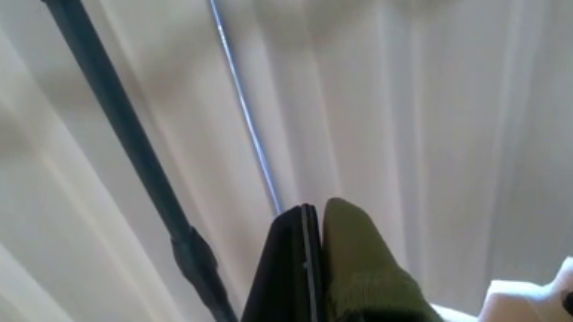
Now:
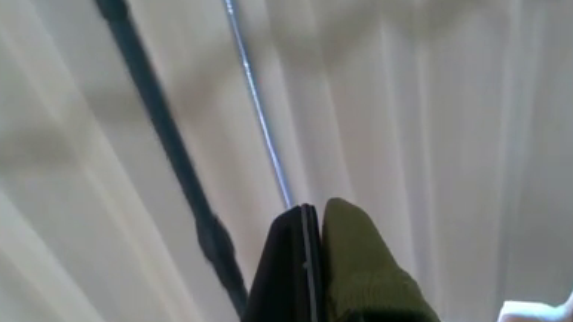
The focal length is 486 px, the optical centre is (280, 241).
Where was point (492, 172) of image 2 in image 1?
[487, 155]
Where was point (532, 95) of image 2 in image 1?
[532, 72]
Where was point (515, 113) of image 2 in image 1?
[515, 92]
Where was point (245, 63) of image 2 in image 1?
[223, 40]
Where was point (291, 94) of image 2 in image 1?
[275, 75]
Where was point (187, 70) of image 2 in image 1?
[156, 48]
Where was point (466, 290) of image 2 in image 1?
[456, 275]
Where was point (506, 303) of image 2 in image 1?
[494, 282]
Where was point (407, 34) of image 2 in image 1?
[403, 6]
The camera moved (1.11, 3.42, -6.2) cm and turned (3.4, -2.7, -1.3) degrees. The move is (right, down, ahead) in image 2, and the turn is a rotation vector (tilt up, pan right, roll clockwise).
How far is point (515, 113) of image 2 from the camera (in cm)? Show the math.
Match in image 1: (515, 92)
Lens distortion: small
Without the rotation = (515, 92) rotated by (-3.4, 2.7, 1.3) degrees = (543, 125)
Parallax in x = 543 - 515 = 28 px
Pixels from centre = 543 - 280 = 263 px
Depth = (focal length * move right - pixels from centre * move ahead) / parallax = (486 * 1.11 - 263 * (-6.2)) / 28 = (539.46 - (-1630.6)) / 28 = 2170.06 / 28 = 77.5 cm
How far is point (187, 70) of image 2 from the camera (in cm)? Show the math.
Match in image 1: (156, 48)
Lens distortion: small
Without the rotation = (156, 48) rotated by (-3.4, 2.7, 1.3) degrees = (186, 80)
Parallax in y = 80 - 70 = 10 px
Pixels from centre = 80 - 241 = -161 px
Depth = (focal length * move down - pixels from centre * move ahead) / parallax = (486 * 3.42 - (-161) * (-6.2)) / 10 = (1662.12 - 998.2) / 10 = 663.92 / 10 = 66.4 cm
